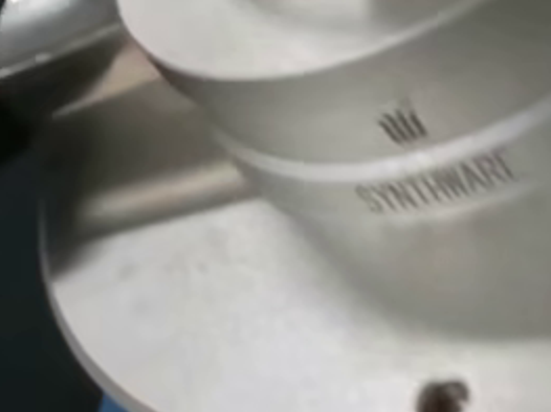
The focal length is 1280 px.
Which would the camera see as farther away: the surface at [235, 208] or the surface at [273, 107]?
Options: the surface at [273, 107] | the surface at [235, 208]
the surface at [235, 208]
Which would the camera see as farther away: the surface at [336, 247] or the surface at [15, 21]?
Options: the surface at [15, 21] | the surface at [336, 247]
the surface at [15, 21]
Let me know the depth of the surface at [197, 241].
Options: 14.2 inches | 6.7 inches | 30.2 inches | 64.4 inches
6.7 inches
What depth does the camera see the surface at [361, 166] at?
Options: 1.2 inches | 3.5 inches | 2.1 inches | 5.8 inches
5.8 inches
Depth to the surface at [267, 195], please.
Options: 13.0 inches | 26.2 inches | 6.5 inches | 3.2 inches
6.5 inches
